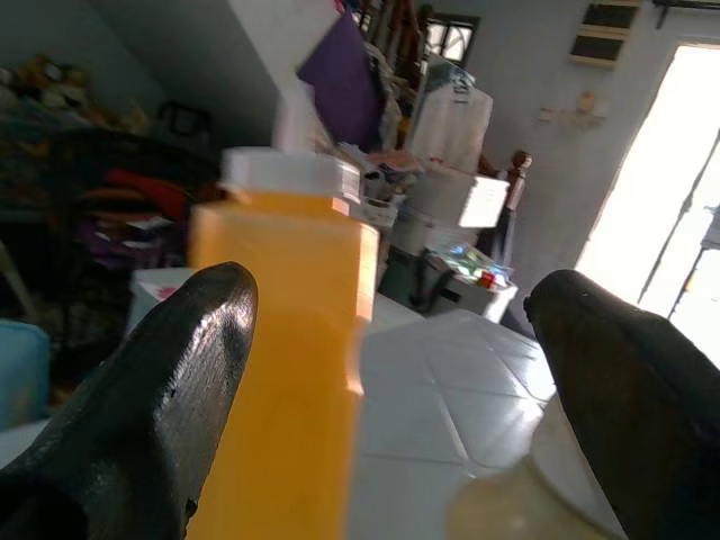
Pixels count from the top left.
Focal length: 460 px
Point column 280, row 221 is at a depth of thirteen centimetres.
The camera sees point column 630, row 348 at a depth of seven centimetres.
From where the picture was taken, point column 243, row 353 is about nine centimetres away.
